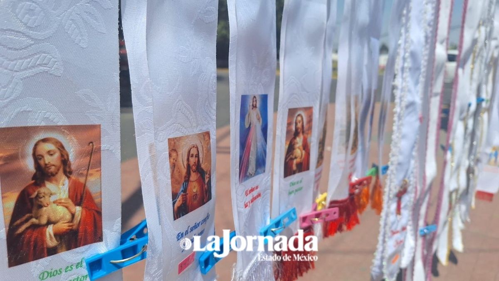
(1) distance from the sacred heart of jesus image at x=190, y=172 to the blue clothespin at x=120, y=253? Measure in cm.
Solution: 9.0
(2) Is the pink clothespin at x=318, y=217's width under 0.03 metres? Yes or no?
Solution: yes
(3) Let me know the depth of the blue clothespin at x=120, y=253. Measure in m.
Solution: 0.433
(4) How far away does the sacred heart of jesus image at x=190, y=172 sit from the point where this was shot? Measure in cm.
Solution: 47.0
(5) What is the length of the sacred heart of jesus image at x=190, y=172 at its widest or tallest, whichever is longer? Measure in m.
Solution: 0.070
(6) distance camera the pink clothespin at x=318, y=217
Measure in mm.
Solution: 638
